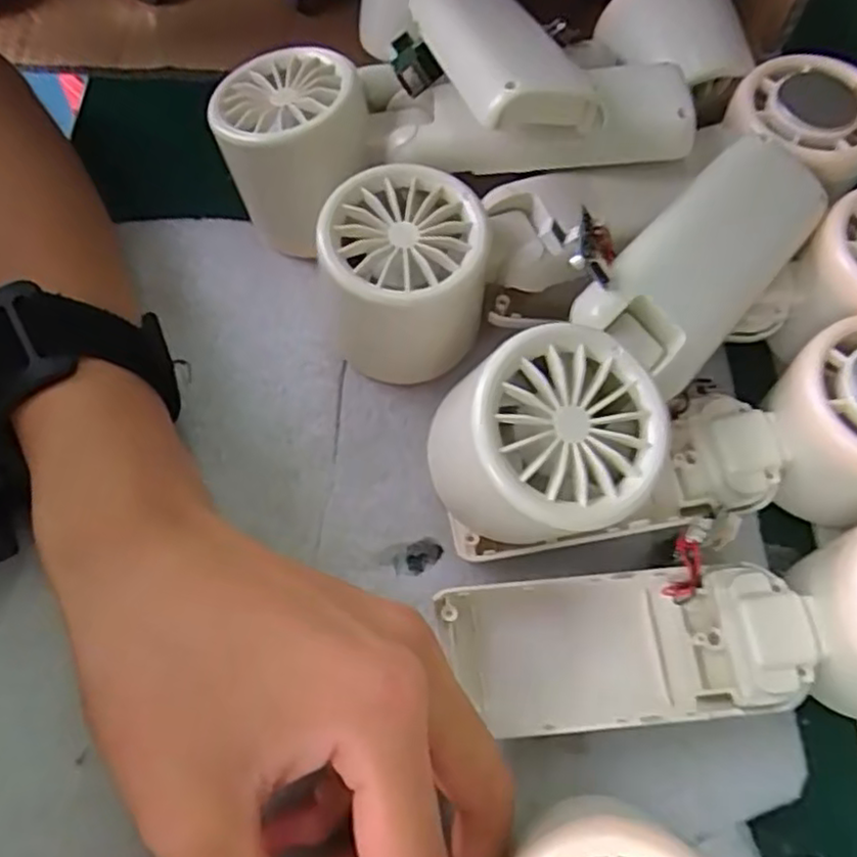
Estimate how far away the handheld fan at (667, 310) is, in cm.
22.0
